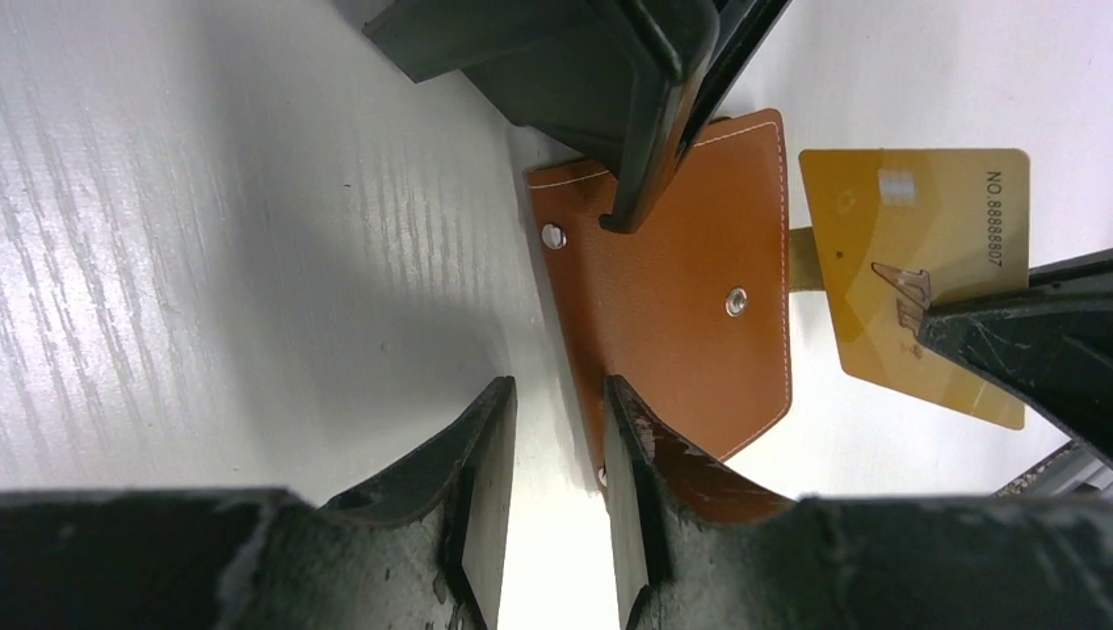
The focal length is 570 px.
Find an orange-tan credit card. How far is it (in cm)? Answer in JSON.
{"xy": [918, 210], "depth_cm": 13.8}
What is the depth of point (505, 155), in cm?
13.6
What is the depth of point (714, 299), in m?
0.165
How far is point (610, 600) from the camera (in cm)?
19.1
